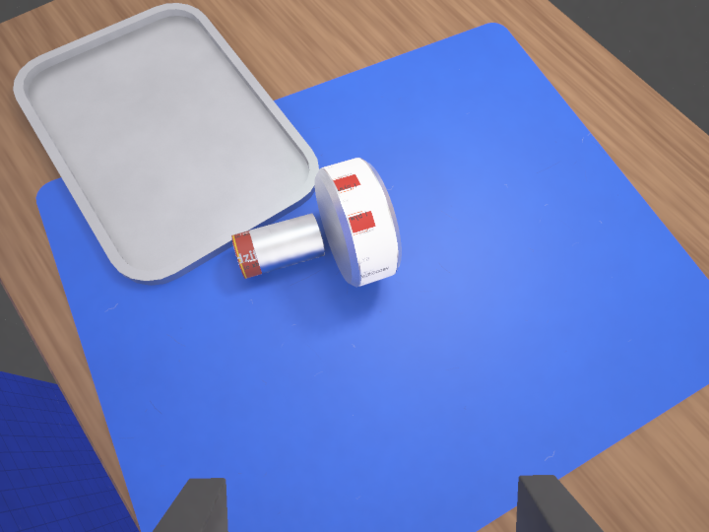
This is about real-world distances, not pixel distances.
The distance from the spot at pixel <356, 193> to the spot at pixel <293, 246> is 7.0cm.
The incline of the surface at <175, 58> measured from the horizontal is 0 degrees.
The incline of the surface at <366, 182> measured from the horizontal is 7 degrees.
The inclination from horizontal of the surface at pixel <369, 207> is 15 degrees.
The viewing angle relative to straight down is 21 degrees.
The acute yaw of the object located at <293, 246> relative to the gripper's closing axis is 18 degrees.
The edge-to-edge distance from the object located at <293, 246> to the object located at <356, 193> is 0.5cm.
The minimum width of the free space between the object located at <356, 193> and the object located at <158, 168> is 1.9cm.
